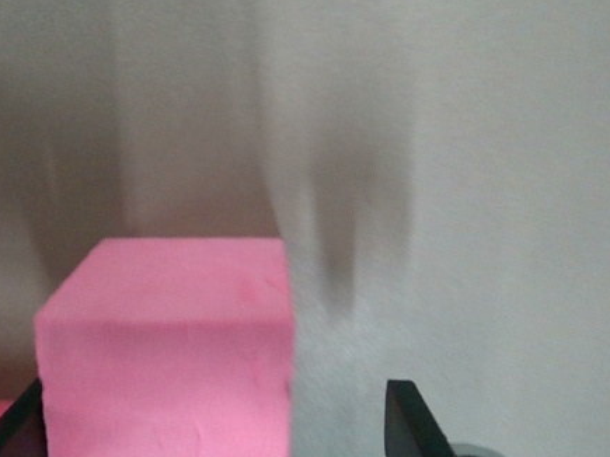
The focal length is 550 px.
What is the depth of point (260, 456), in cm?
12.8
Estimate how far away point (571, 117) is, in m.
0.17
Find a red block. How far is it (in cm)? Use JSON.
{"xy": [168, 404], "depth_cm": 12.3}
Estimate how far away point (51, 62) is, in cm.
16.3
